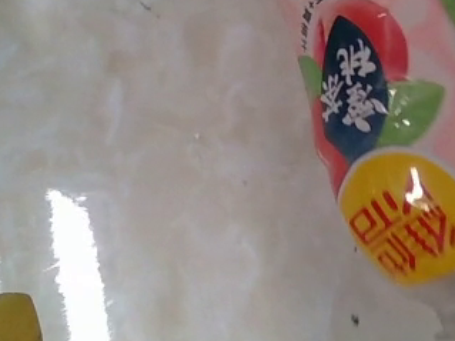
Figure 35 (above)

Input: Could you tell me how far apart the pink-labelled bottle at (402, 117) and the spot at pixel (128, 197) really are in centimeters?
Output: Roughly 12 centimetres
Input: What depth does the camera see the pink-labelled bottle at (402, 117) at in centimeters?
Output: Roughly 16 centimetres
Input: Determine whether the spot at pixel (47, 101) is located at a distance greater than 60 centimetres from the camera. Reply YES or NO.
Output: NO
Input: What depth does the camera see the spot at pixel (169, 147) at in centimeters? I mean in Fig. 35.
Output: Roughly 24 centimetres
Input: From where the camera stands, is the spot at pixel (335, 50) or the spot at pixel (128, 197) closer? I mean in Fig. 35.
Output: The spot at pixel (335, 50)
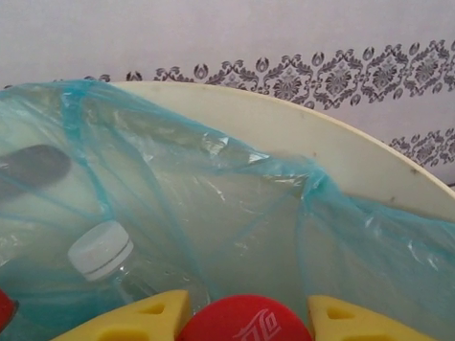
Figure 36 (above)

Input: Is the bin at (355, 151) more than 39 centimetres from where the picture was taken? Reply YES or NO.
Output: NO
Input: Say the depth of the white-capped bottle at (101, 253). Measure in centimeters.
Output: Roughly 21 centimetres
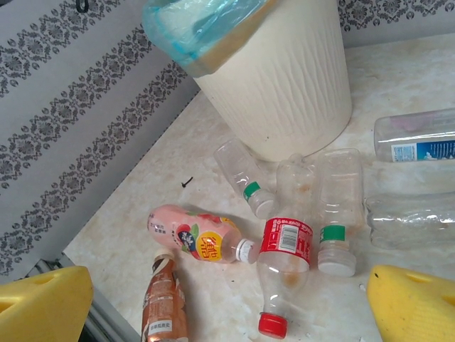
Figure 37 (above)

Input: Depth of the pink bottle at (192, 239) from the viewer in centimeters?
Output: Roughly 40 centimetres
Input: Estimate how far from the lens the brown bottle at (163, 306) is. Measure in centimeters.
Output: Roughly 35 centimetres
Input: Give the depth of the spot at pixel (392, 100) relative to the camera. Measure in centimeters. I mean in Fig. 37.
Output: Roughly 47 centimetres
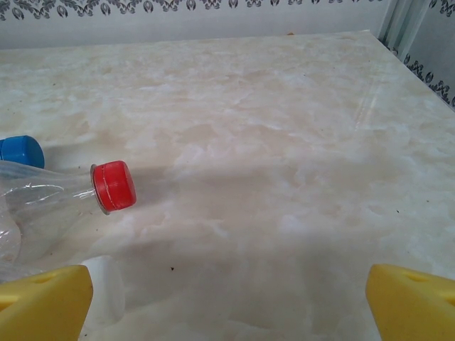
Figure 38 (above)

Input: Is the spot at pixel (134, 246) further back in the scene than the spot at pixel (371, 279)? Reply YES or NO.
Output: YES
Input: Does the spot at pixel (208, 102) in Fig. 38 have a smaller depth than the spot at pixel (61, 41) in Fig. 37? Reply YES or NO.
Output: YES
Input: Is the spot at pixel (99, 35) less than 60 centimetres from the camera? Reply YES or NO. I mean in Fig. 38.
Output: YES
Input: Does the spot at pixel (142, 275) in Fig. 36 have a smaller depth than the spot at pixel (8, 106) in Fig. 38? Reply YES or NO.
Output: YES
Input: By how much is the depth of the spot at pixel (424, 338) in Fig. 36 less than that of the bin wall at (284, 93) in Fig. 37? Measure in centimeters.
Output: 32 centimetres
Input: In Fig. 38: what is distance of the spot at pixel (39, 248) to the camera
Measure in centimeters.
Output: Roughly 18 centimetres
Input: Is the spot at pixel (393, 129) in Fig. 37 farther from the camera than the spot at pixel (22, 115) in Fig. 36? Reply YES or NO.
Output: YES
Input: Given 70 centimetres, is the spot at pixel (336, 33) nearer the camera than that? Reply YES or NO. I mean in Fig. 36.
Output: YES
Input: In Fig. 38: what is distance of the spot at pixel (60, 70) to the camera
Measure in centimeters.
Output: Roughly 35 centimetres
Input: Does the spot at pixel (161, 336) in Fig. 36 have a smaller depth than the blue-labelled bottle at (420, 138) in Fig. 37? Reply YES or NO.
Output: YES
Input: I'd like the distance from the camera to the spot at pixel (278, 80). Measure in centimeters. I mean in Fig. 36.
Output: Roughly 38 centimetres
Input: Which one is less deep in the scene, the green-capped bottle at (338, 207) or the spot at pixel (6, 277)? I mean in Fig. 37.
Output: The green-capped bottle at (338, 207)
